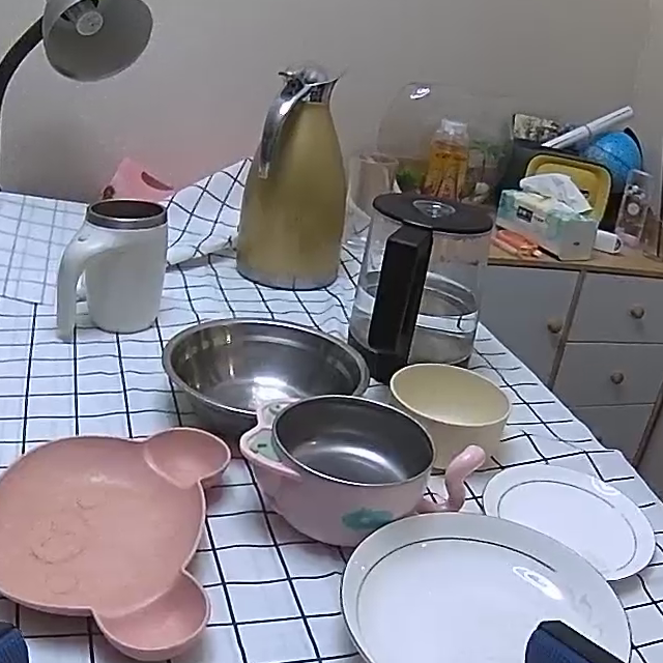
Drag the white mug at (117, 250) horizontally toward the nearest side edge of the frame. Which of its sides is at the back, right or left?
Right.

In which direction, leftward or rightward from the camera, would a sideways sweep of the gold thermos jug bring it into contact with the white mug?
Leftward.

